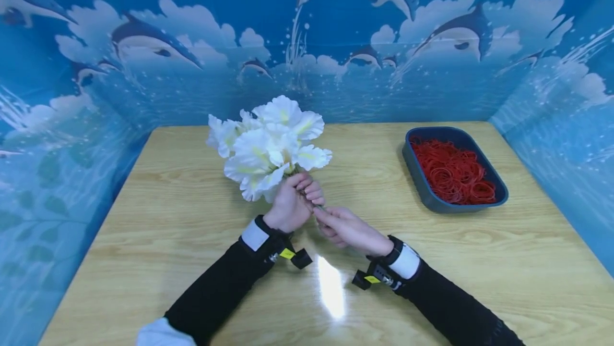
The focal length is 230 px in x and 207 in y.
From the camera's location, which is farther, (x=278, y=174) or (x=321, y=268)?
(x=321, y=268)

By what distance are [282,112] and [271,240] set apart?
0.223m

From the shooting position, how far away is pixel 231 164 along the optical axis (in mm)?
368

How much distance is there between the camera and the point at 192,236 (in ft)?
1.532

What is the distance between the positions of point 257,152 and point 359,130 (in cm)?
39.4

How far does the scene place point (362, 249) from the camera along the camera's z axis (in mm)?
350

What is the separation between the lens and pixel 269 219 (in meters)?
0.341

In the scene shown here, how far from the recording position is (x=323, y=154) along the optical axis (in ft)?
1.316

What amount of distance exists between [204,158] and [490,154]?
784 millimetres

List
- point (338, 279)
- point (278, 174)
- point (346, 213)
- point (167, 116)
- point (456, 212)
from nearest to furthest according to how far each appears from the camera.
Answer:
point (278, 174) < point (346, 213) < point (338, 279) < point (456, 212) < point (167, 116)

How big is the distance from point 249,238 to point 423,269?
263mm

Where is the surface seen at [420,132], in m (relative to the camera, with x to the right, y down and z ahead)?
(0.294, -0.119, 0.595)

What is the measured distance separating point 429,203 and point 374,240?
0.777 feet

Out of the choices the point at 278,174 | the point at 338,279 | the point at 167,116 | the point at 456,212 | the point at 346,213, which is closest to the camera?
the point at 278,174

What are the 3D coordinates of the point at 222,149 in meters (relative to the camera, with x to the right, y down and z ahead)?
(-0.130, -0.040, 0.346)

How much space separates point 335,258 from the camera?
44.3 cm

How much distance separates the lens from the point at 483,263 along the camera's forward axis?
43.7cm

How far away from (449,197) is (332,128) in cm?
35.7

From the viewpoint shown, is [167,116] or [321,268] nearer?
[321,268]

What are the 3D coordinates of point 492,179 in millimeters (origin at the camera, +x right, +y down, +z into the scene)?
(400, 15, 495)

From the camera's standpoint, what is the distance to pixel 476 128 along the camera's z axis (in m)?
0.708

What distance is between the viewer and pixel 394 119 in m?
0.672

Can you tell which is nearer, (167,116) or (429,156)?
(429,156)
